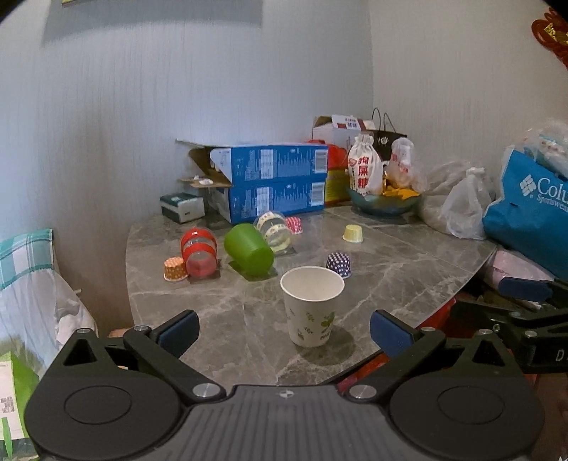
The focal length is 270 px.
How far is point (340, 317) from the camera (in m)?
0.344
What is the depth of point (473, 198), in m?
0.590
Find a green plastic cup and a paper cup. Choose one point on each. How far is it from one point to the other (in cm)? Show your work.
Green plastic cup: at (245, 245), depth ≈ 42.7 cm
Paper cup: at (312, 288), depth ≈ 30.4 cm
Gap across the image ≈ 10.9 cm
Depth gap = 42.7 − 30.4 = 12.3 cm
Total distance = √(gap across the image² + depth gap²) = √(10.9² + 12.3²) = 16.4 cm
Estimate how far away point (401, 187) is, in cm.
69.6
